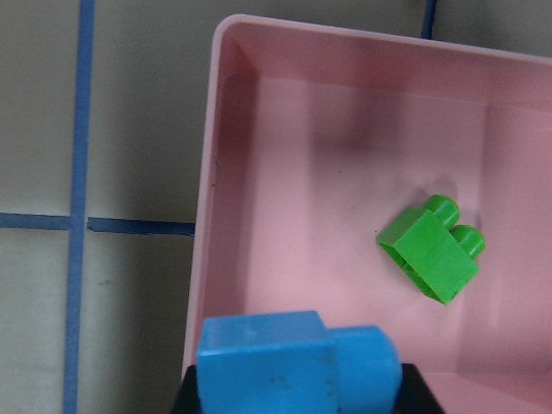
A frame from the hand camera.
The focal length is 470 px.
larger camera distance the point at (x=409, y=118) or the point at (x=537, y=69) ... point at (x=409, y=118)
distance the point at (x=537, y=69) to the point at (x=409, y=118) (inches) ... 4.0
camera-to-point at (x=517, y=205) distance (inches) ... 15.3
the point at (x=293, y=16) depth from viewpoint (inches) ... 13.8
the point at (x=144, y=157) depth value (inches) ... 13.4
